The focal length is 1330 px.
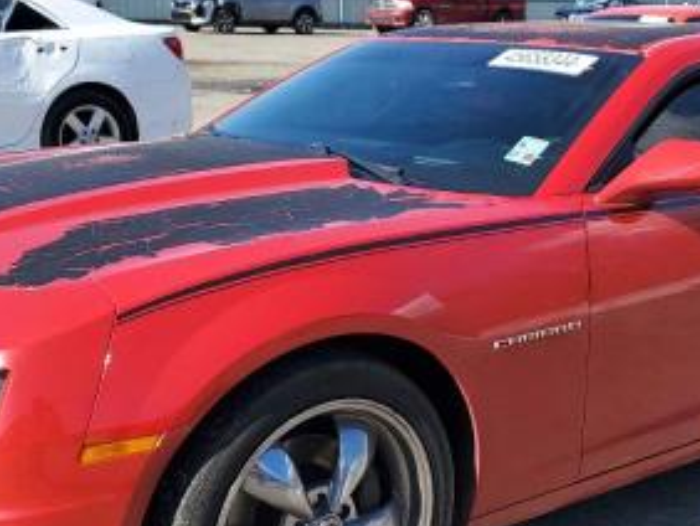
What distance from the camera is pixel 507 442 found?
3244mm

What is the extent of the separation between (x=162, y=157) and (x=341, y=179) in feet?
1.93

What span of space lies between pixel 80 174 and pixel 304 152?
0.62 meters

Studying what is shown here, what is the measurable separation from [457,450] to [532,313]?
38cm

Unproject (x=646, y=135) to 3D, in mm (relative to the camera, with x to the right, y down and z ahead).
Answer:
(822, -353, 3677)

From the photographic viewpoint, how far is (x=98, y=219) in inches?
123

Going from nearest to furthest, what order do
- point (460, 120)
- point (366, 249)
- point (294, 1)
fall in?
point (366, 249), point (460, 120), point (294, 1)

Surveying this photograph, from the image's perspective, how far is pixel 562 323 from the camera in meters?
3.29

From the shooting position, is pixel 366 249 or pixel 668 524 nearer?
pixel 366 249

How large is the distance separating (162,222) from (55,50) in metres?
6.31

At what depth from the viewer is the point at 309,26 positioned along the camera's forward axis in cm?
3734

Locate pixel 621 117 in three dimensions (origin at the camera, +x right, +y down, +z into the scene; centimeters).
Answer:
(74, -40, 363)

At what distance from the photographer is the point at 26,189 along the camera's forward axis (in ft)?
11.2

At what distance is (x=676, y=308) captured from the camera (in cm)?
359

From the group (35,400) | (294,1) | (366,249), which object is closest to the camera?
(35,400)

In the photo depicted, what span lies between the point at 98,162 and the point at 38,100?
542cm

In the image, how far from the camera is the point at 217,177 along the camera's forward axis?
347 cm

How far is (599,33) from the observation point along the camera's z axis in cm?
422

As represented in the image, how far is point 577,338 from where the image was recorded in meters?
3.33

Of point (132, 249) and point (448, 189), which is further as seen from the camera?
point (448, 189)

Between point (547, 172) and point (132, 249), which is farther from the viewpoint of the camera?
point (547, 172)

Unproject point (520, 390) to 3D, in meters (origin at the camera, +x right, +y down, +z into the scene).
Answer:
(0.42, 0.31, 3.24)

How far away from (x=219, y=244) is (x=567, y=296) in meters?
0.92
